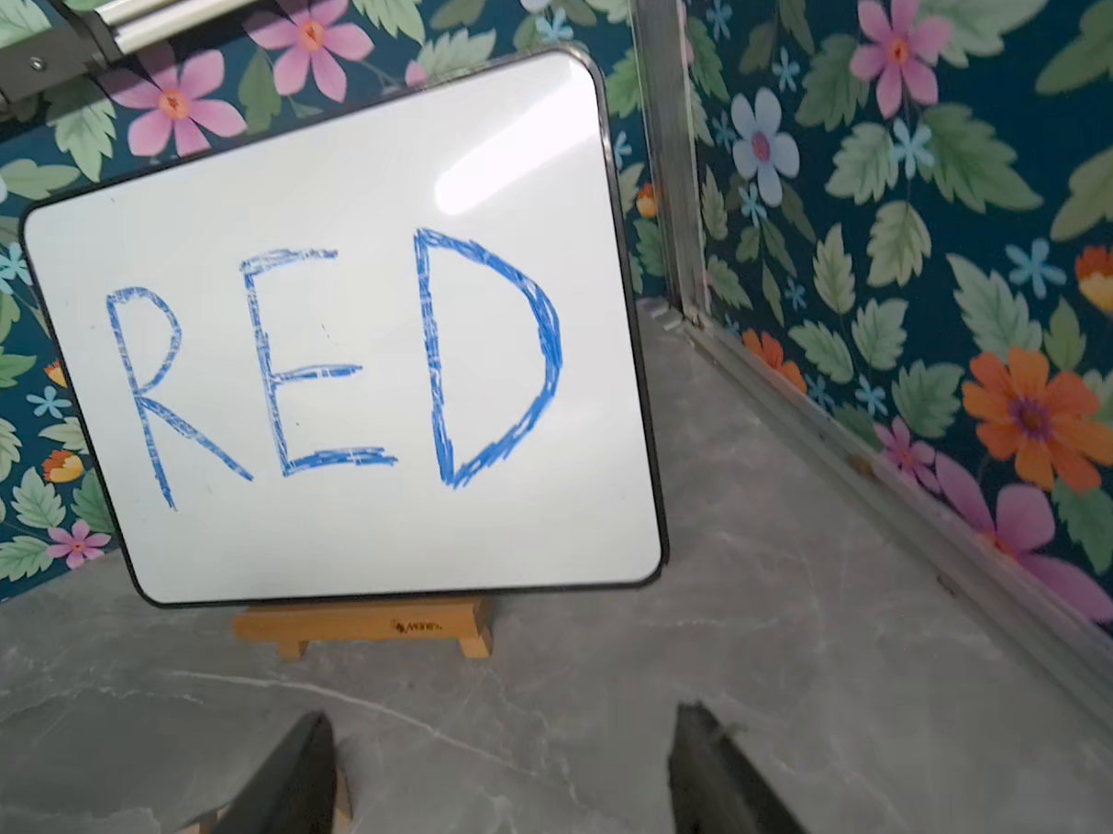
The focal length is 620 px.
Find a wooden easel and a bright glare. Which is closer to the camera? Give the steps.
Wooden easel: at (459, 617), depth ~ 39.7 cm
Bright glare: at (557, 123), depth ~ 32.9 cm
Compare the depths: 32.9 < 39.7
Closer to the camera: bright glare
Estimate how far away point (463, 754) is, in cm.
39.0
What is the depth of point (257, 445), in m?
0.425
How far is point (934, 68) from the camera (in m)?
0.337
